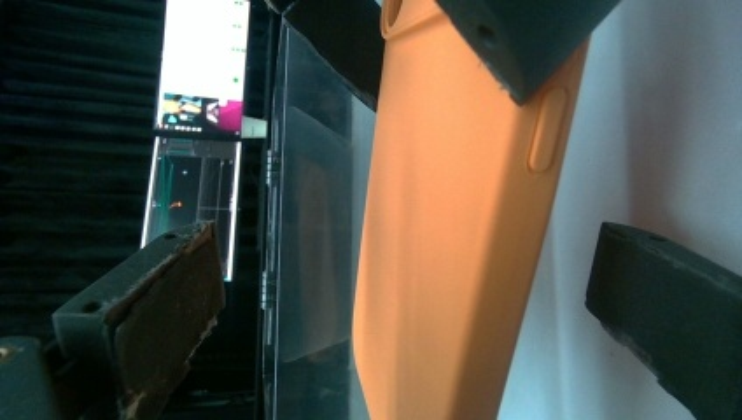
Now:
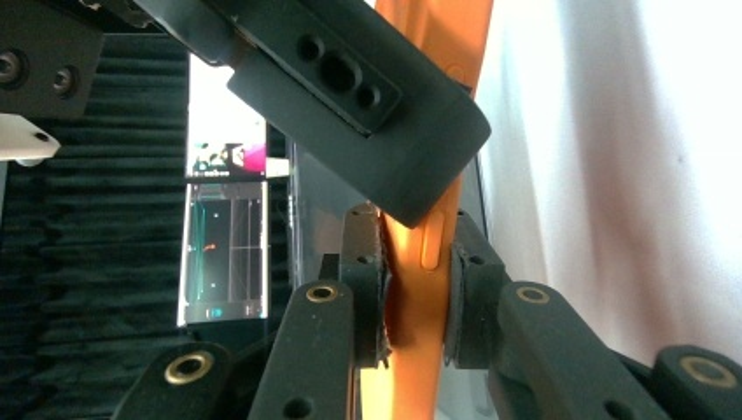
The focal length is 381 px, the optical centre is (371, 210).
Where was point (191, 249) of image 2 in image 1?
[156, 205]
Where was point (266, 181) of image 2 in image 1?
[241, 141]
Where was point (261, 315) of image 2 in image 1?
[226, 279]
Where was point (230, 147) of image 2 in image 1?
[204, 102]
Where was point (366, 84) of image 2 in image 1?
moved
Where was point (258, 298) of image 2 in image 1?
[223, 261]
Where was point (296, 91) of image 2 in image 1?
moved
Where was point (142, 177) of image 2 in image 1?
[106, 125]
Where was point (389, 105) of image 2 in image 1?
moved
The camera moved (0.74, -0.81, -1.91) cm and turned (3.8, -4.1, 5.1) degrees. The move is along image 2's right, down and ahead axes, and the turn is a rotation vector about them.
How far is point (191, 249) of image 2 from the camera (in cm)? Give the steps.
Same point in image 1: (156, 205)
Lens distortion: small
Without the rotation = (156, 205) rotated by (-3.8, 4.1, -5.1) degrees = (192, 247)
Shift in y = 247 − 249 = -2 px, too small to triangulate
Depth ≈ 147.5 cm
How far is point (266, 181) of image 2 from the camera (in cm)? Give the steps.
Same point in image 1: (241, 141)
Lens distortion: small
Without the rotation = (241, 141) rotated by (-3.8, 4.1, -5.1) degrees = (267, 178)
Shift in y = 178 − 181 = -3 px, too small to triangulate
Depth ≈ 156.0 cm
